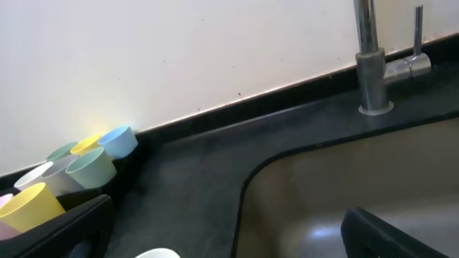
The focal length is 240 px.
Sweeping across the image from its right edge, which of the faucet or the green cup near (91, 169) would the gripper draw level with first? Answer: the faucet
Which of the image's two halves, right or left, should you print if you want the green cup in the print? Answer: left
